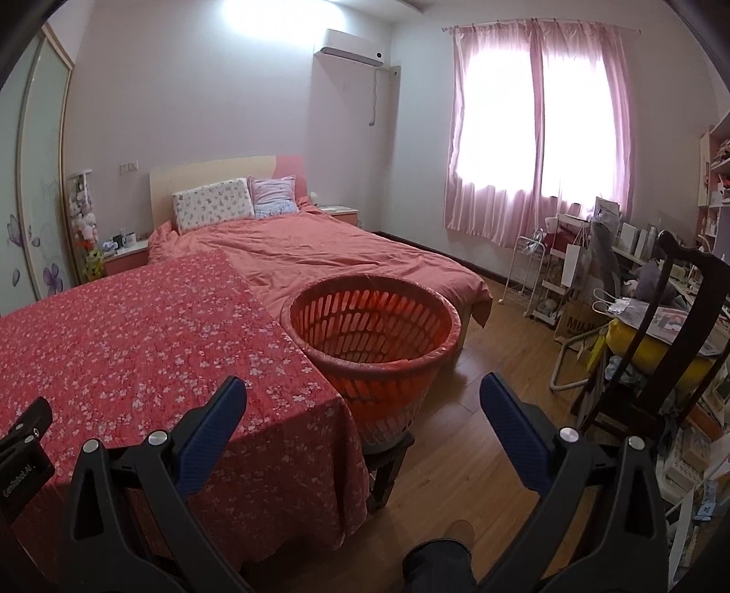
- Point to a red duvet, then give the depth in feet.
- <329, 250>, 4.9 feet
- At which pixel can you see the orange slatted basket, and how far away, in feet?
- <372, 337>, 1.9 feet
